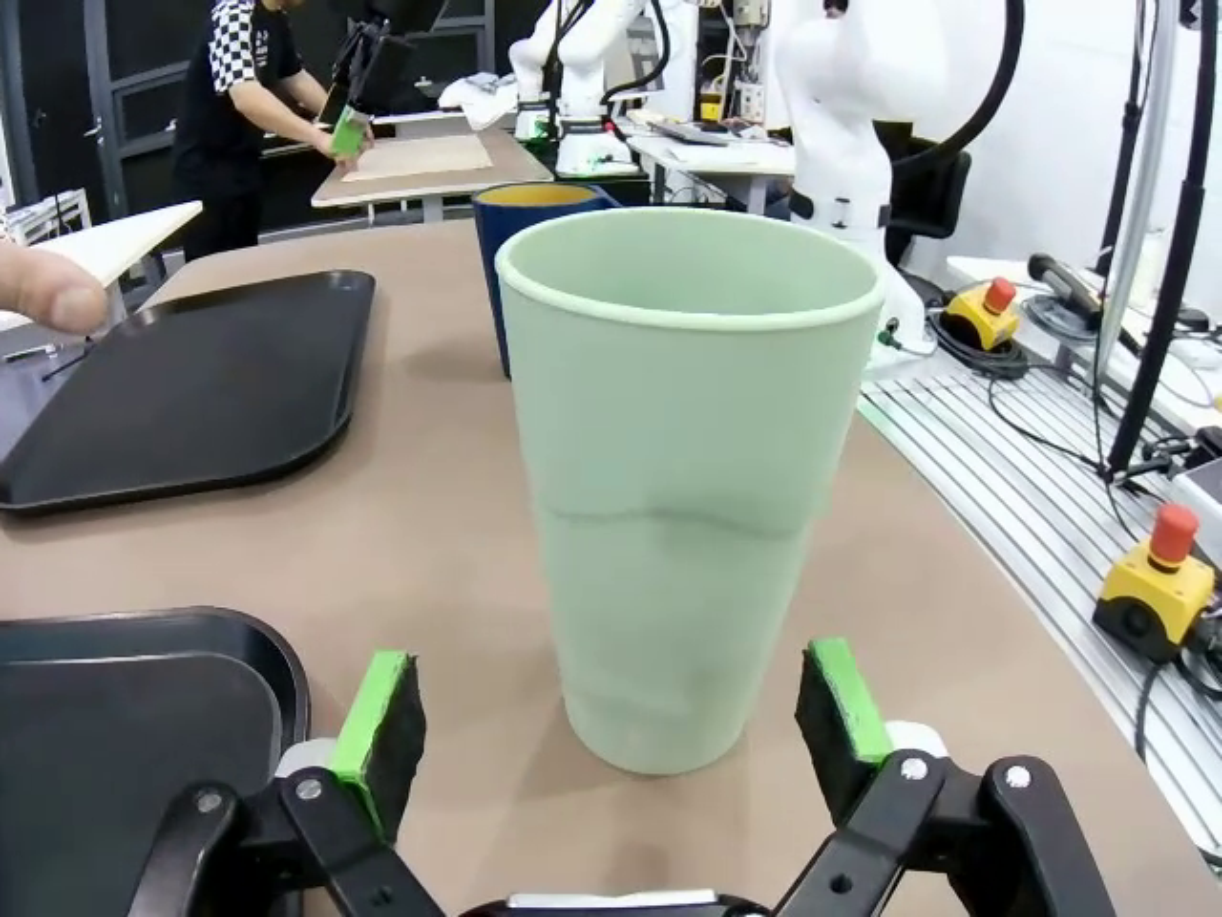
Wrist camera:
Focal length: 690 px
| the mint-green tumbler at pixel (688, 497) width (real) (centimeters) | 7 |
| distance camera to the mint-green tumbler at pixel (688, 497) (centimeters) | 14 |
